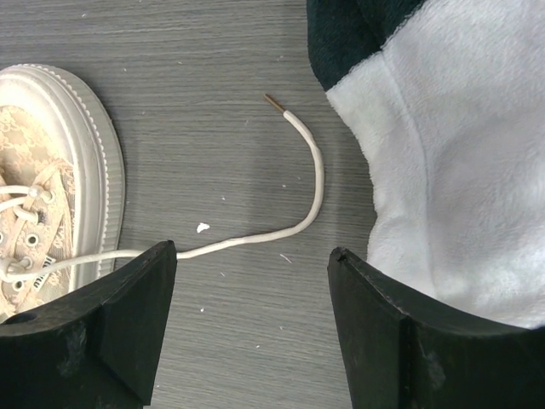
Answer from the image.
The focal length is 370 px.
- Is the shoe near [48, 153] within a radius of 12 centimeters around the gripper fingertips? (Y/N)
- N
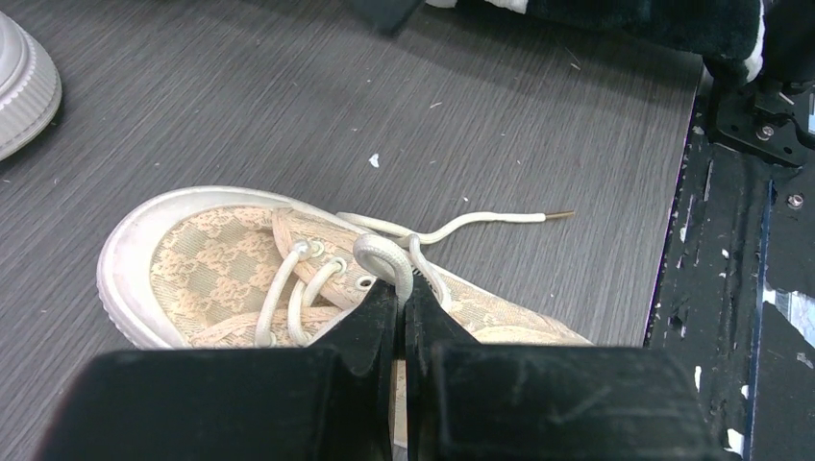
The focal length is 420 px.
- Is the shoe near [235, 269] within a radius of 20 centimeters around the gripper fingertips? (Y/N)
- Y
